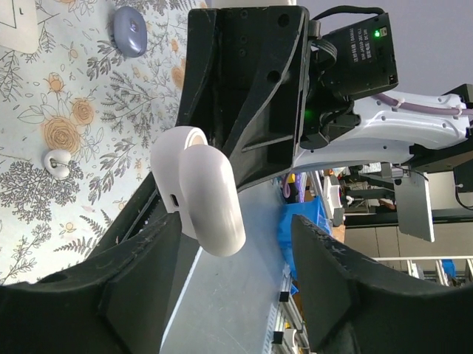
What is the Euclidean distance from the gripper fingertips to the earbud at (58, 158)? Roughly is fine. Answer in a sentence.
=> From the fingertips, the distance to the earbud at (58, 158) comes to 24 cm.
